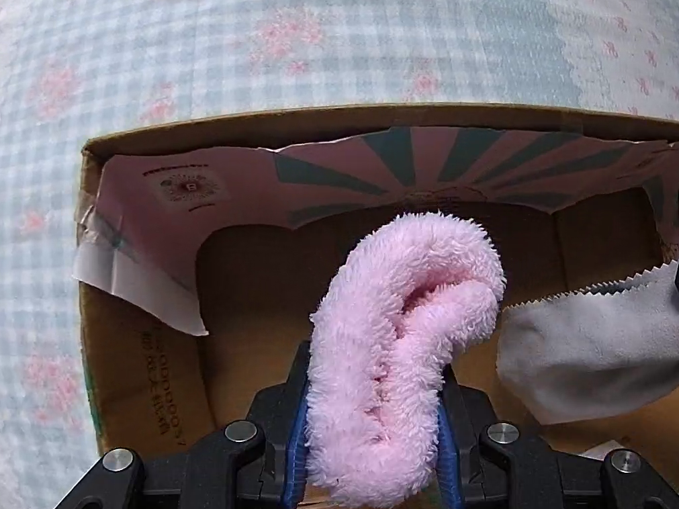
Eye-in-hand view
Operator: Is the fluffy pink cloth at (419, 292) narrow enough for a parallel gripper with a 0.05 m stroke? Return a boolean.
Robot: true
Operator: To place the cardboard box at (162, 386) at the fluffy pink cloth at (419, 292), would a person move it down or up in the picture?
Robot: up
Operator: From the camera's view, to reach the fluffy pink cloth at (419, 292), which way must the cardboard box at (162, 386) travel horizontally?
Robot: right
